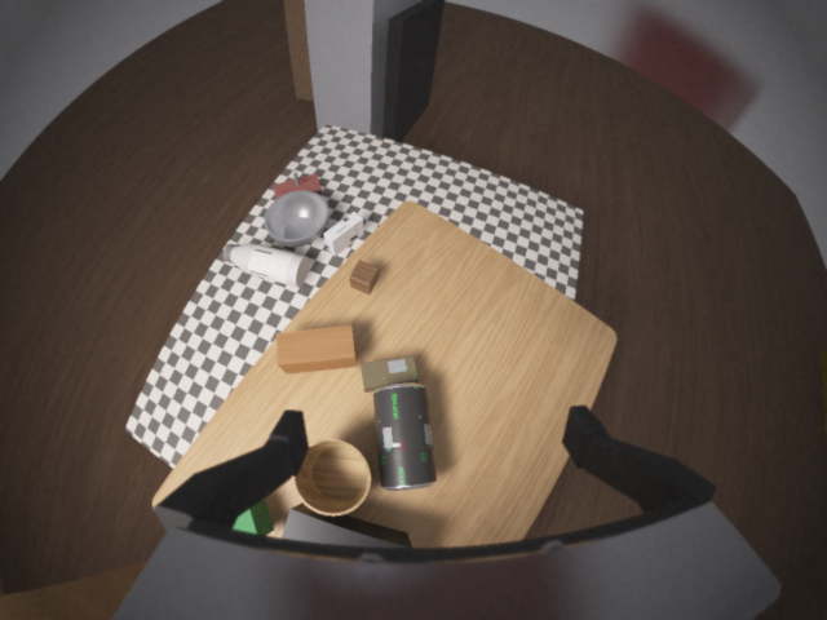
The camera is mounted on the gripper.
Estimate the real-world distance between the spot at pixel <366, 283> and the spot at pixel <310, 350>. around 123 mm
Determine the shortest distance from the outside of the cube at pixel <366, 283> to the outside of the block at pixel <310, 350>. around 68 mm
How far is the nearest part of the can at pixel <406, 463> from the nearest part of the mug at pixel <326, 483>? around 12 mm
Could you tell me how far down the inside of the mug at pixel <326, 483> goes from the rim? around 78 mm
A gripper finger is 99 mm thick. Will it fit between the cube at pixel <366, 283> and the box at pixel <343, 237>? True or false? false
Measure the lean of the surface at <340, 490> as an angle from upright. around 90°
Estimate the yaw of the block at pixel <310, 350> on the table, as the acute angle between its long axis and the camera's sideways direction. around 9°
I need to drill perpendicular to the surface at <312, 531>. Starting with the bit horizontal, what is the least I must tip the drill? around 90°
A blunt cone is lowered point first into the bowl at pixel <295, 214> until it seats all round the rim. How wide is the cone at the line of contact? around 96 mm
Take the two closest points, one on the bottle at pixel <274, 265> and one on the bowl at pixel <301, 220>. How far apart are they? around 10 mm
